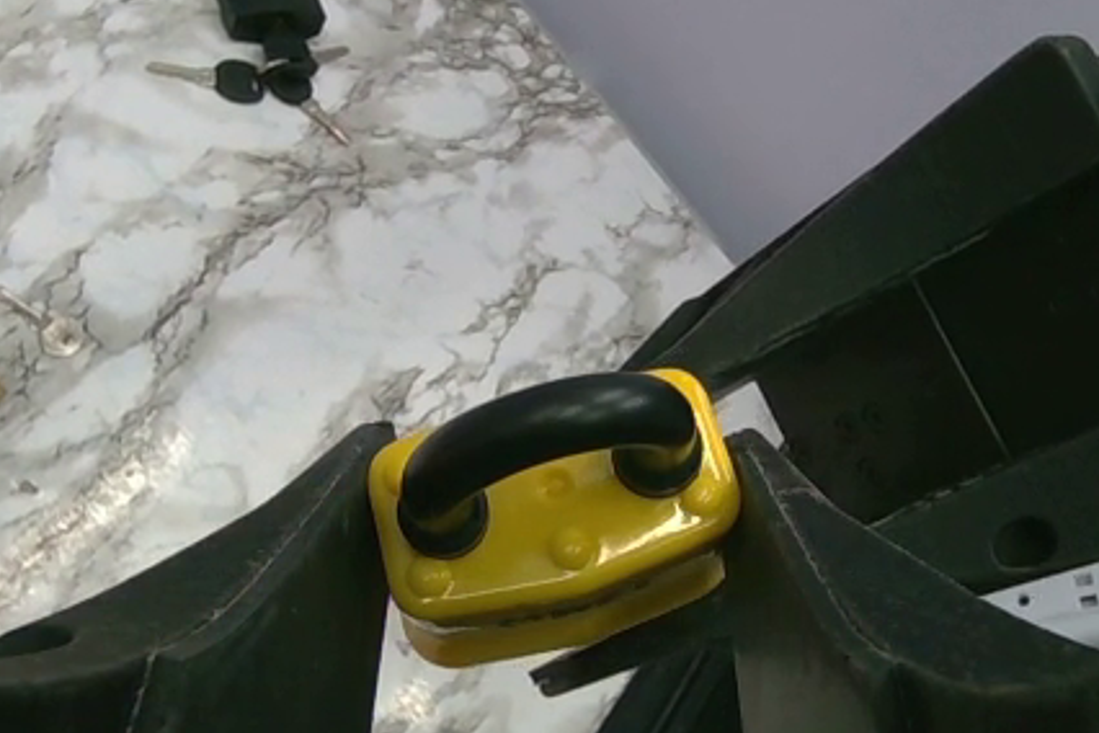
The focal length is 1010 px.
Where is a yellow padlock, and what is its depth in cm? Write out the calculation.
Position in the image: (555, 517)
Edge pixels: (385, 564), (733, 468)
Apparent size = sqrt((733 - 385)^2 + (564 - 468)^2) = 361 px
Real size ≈ 4.3 cm
Depth = focal length * real size / apparent size = 1010 * 4.3 / 361 = 12.0 cm
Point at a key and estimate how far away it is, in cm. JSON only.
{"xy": [233, 78], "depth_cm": 57.1}
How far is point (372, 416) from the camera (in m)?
0.537
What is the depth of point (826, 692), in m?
0.073
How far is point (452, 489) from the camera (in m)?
0.101
